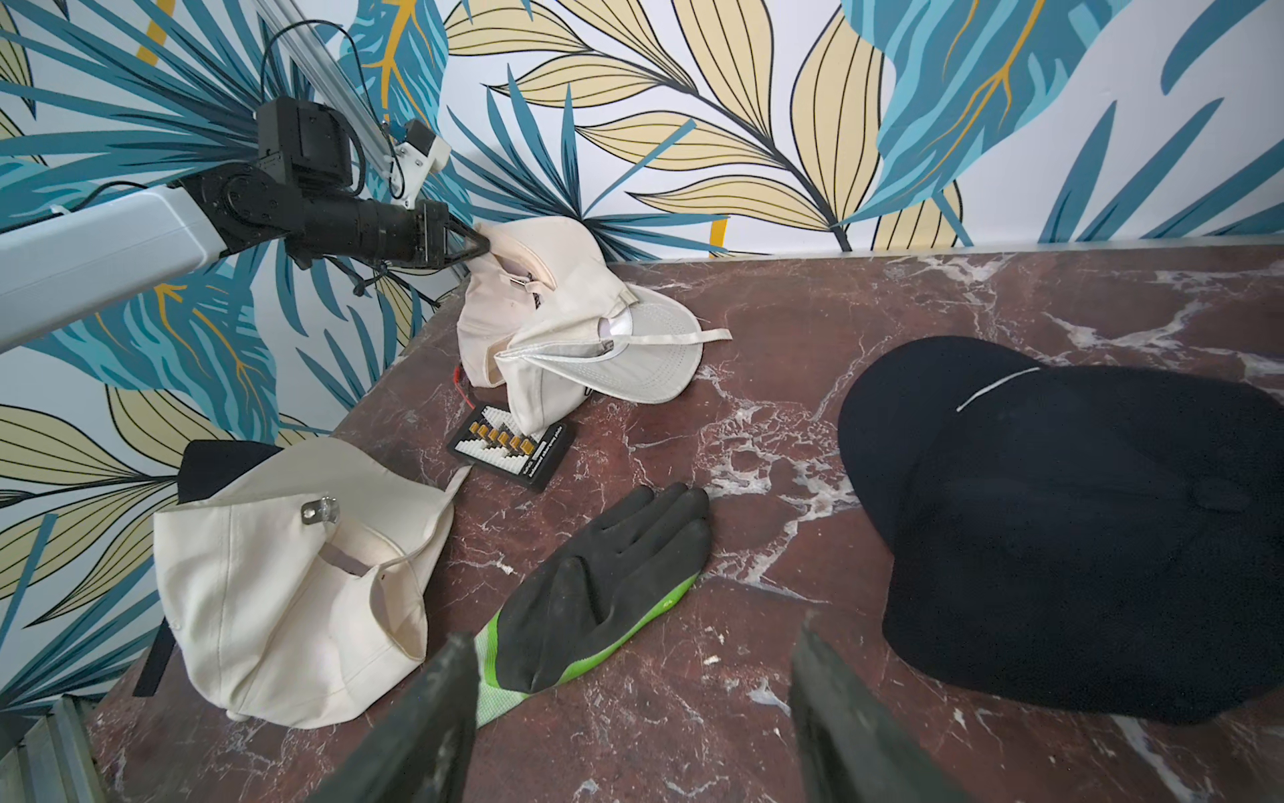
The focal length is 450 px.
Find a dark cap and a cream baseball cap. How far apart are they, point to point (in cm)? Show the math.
Dark cap: at (1072, 500), depth ≈ 18.7 cm
Cream baseball cap: at (296, 564), depth ≈ 36.2 cm
Gap in the image plane ≈ 46.1 cm
Depth gap = 36.2 − 18.7 = 17.5 cm
Distance = √(gap in the image plane² + depth gap²) = √(46.1² + 17.5²) = 49.3 cm
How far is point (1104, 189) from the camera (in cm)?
37.9
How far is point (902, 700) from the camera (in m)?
0.252
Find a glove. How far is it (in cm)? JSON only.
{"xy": [626, 567], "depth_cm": 34.1}
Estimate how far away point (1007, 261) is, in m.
0.403
